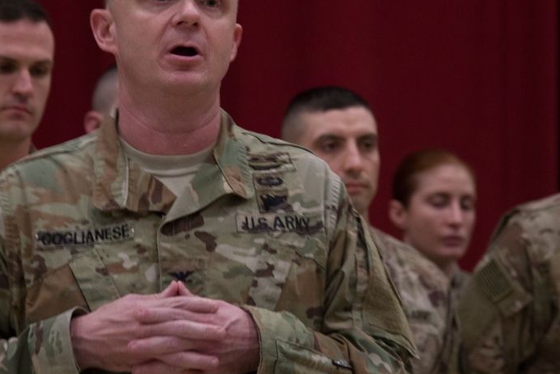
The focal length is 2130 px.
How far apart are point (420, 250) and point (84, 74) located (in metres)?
1.74

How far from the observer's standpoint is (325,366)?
130 inches

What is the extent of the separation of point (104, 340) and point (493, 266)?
10.5 feet

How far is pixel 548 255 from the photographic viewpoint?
6.16m

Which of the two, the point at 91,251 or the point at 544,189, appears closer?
the point at 91,251

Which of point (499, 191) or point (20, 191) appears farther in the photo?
point (499, 191)

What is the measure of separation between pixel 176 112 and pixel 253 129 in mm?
4814

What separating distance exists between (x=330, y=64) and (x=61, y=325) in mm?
5320

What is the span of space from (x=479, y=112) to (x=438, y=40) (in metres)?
0.35

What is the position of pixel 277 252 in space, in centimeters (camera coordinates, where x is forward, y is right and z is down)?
(347, 0, 11)

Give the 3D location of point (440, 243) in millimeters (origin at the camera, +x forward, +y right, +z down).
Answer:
(7071, 530, 187)

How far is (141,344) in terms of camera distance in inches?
122

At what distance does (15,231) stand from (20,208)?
4cm

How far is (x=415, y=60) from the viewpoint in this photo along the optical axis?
352 inches

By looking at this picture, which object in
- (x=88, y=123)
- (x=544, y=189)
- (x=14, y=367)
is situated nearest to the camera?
(x=14, y=367)

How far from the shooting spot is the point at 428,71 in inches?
353

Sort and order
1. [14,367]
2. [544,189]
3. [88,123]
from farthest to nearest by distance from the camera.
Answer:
[544,189]
[88,123]
[14,367]

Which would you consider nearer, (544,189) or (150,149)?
(150,149)

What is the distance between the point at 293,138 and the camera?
6.62m

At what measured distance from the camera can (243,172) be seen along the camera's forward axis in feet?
11.8

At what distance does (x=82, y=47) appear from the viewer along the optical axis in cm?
819

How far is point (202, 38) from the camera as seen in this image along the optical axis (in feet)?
11.5

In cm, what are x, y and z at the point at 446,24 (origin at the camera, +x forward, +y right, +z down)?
(898, 70, -68)
